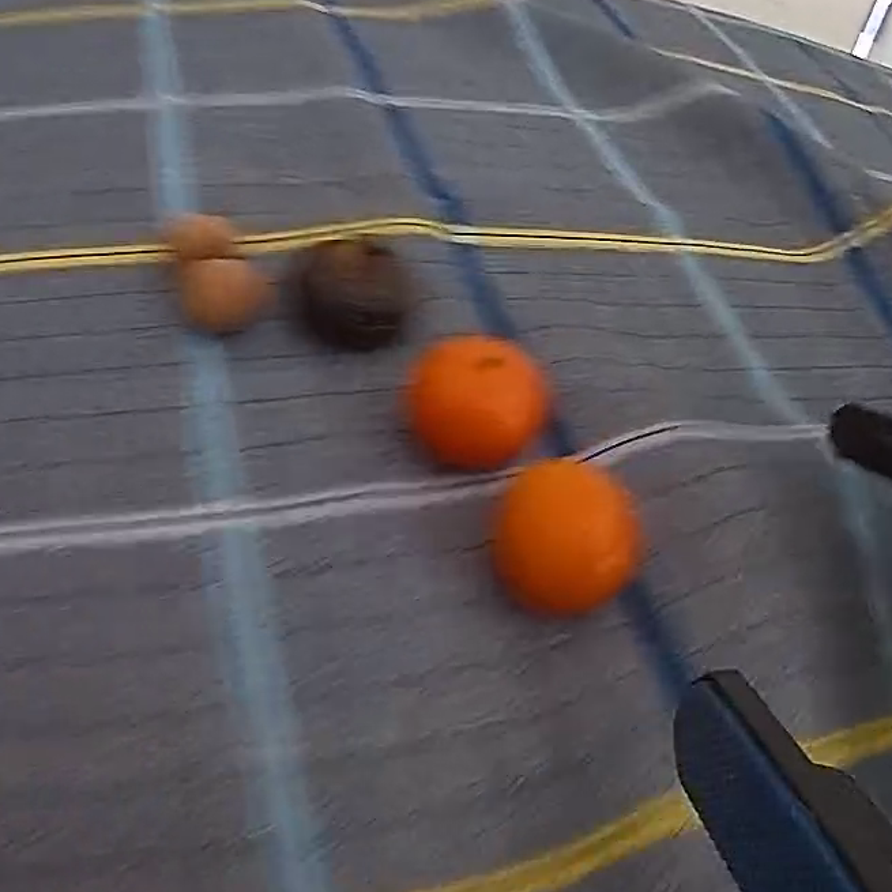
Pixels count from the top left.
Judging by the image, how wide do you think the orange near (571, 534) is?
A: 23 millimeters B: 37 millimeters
B
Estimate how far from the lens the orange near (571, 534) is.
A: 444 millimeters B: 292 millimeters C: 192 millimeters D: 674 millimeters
C
